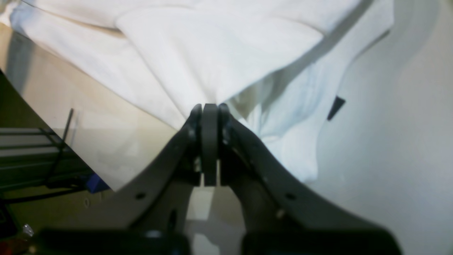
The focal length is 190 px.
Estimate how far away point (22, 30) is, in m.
0.307
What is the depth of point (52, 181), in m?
0.279
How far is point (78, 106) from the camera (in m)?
0.268
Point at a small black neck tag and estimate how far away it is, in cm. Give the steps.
Location: (336, 106)
Edge pixels: (329, 120), (341, 98)
Span in the image = sqrt((341 - 329)**2 + (120 - 98)**2) = 25 px
Physical span ~ 2.2 cm
Distance = focal length * physical span / span in the image = 190 * 2.2 / 25 = 16.7 cm
